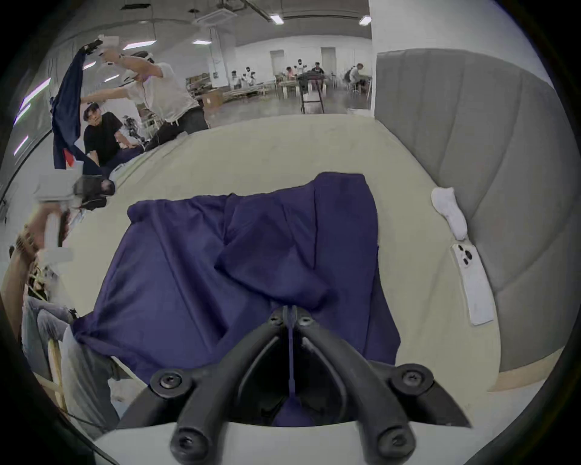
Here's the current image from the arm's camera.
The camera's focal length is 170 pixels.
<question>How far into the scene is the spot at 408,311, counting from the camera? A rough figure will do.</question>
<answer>18cm</answer>
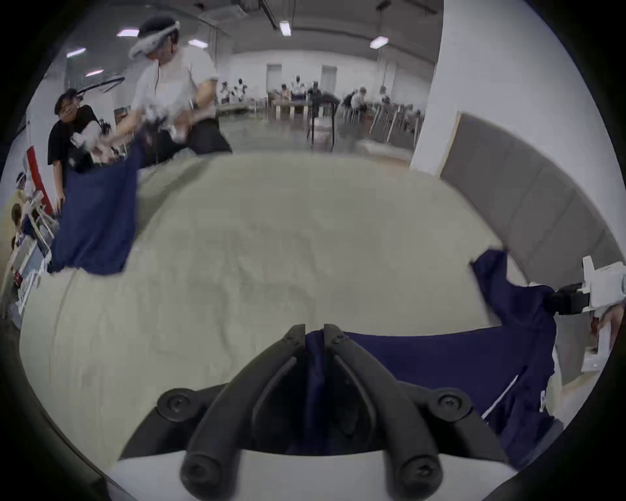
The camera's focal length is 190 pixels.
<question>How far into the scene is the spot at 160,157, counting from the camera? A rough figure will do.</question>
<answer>74cm</answer>
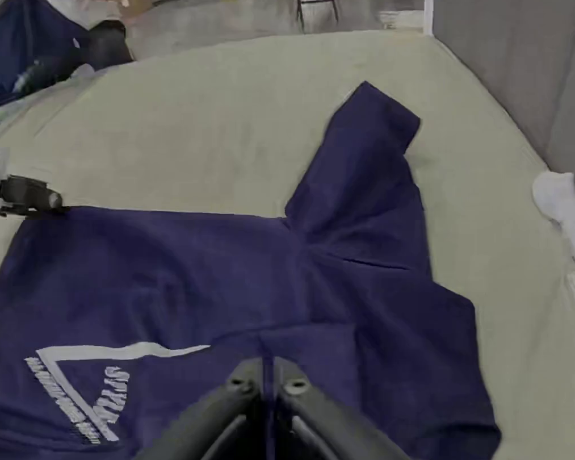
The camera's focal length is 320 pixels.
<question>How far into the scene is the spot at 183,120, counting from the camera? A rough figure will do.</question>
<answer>56cm</answer>
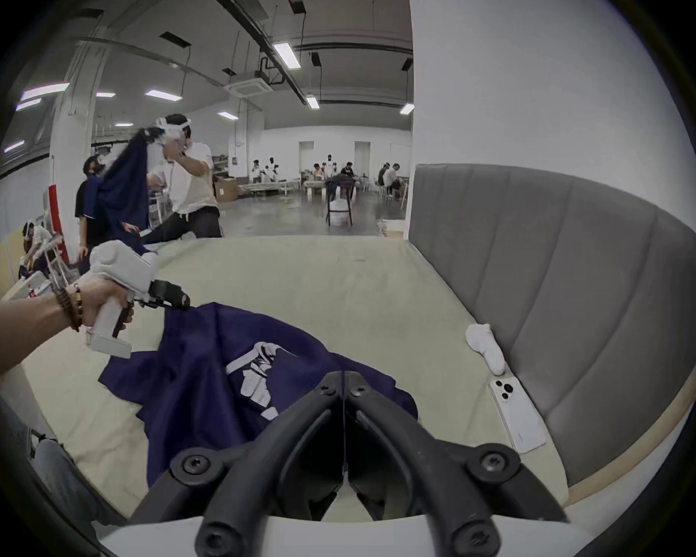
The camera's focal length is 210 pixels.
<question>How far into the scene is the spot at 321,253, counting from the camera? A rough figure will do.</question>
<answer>84cm</answer>
